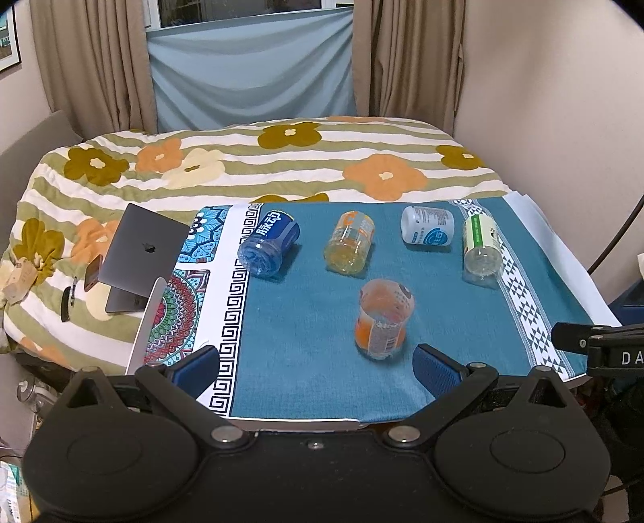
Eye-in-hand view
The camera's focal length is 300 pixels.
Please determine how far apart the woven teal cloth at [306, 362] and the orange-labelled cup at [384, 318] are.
Around 4.6 inches.

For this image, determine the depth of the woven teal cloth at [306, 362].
Around 13.7 inches.

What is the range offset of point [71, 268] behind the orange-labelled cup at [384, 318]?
Around 16.8 inches.

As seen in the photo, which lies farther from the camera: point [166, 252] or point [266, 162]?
Point [266, 162].

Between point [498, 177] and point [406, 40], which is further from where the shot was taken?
Point [406, 40].

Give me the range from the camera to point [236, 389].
Around 12.7 inches.

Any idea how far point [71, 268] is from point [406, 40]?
Around 68.4 inches.

